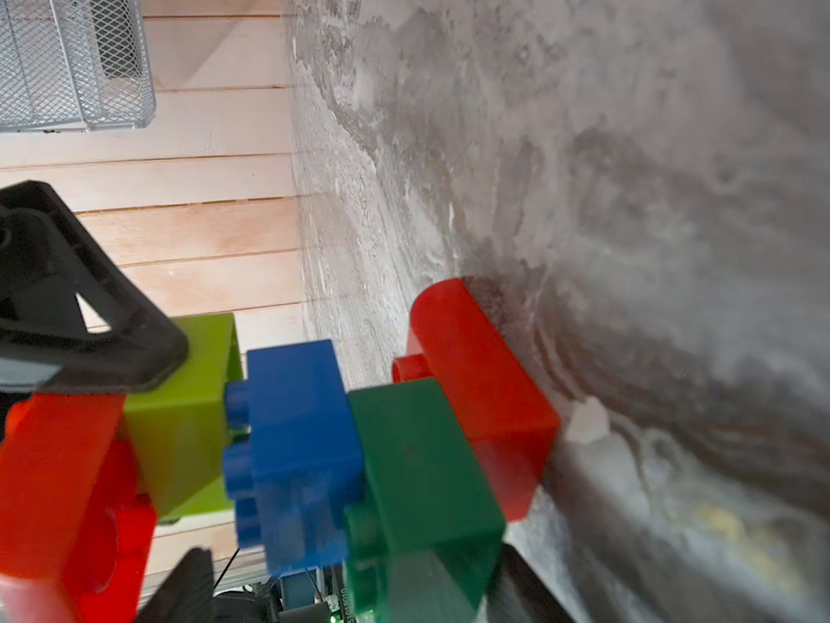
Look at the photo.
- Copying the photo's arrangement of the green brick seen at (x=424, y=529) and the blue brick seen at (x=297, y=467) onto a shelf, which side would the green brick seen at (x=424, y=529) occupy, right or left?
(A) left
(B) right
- (B) right
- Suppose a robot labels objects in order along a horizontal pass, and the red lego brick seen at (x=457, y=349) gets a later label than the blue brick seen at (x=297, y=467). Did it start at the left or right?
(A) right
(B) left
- (B) left
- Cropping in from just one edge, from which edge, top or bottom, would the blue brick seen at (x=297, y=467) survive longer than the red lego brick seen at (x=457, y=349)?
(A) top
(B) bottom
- (A) top
